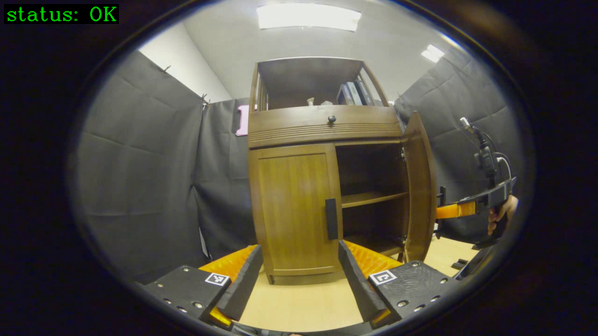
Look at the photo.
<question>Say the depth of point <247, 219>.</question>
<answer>around 721 millimeters</answer>
